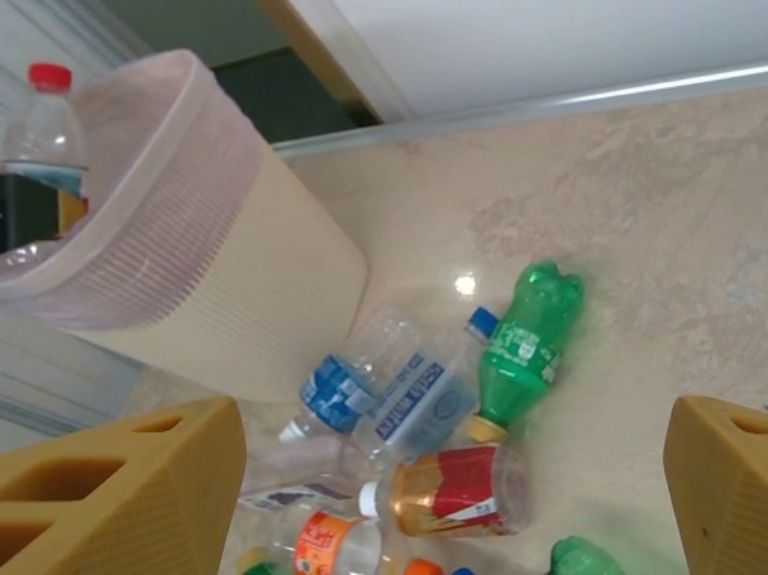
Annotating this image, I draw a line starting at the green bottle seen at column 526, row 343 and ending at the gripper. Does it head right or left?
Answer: left
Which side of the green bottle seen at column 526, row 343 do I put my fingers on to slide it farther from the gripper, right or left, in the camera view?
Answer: left
